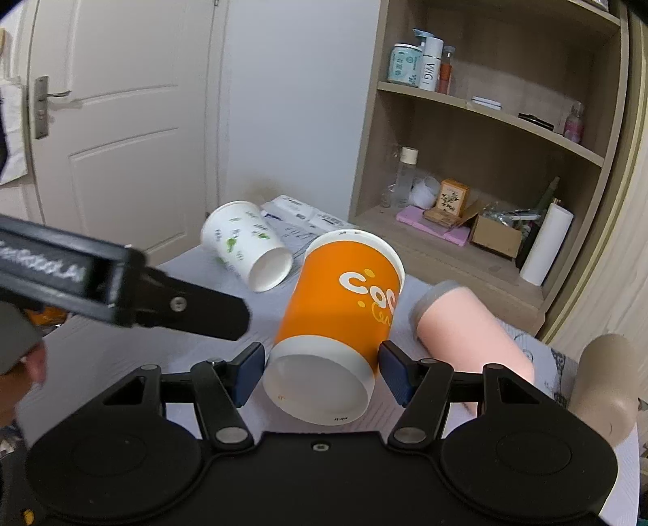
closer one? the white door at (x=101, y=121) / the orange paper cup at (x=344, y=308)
The orange paper cup is closest.
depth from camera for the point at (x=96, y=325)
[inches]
About 8.7 inches from the camera.
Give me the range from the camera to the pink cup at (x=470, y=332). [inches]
8.0 inches.
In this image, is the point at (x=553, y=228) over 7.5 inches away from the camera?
yes
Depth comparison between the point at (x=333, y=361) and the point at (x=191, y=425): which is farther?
I'd go with the point at (x=191, y=425).
